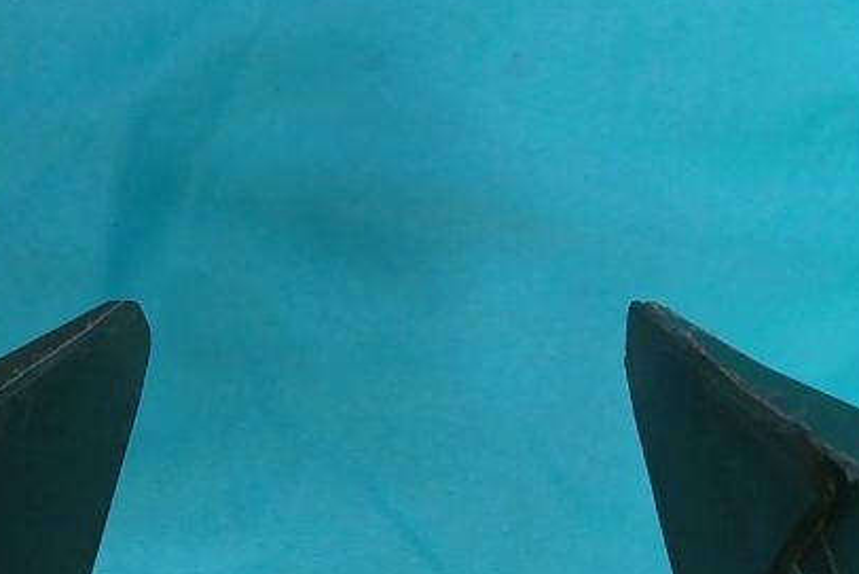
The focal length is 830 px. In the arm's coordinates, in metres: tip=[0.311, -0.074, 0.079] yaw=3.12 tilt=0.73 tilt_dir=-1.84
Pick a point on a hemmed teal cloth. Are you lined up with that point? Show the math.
Hemmed teal cloth: at (384, 26)
Where the gripper would land, going straight down: (337, 240)
Gap right in the picture ~ 0.013 m
Gap up in the picture ~ 0.054 m
Picture right, in the arm's axes = (cos(yaw), sin(yaw)) = (cos(3.12), sin(3.12)) = (-1.000, 0.022)
Picture up, in the arm's axes = (-sin(yaw), cos(yaw)) = (-0.022, -1.000)
Move = gap right * picture right + gap up * picture up = 0.013 * (-1.000, 0.022) + 0.054 * (-0.022, -1.000) = (-0.014, -0.054) m
Target = tip + move = (0.311, -0.074) + (-0.014, -0.054) = (0.297, -0.128) m
Distance to move = sqrt((-0.014)**2 + (-0.054)**2) = 0.056 m
Lined up (within 0.02 m)? 0.056 >= 0.02, so no
